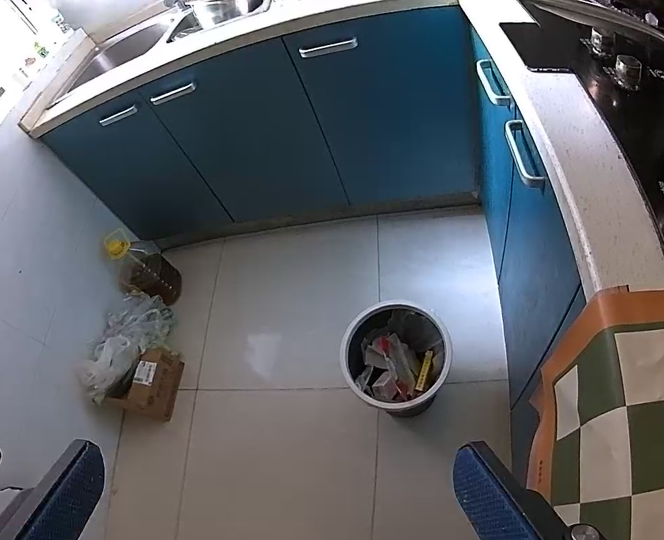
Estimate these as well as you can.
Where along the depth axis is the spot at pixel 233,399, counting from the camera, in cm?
117.2 centimeters.
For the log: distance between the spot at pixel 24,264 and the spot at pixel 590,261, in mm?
1230 millimeters.
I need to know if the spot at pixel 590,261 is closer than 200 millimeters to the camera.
Nope.
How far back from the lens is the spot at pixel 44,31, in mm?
1047 millimeters.
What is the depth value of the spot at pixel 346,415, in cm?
107.2 centimeters.
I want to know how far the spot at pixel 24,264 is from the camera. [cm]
93.7 centimeters.
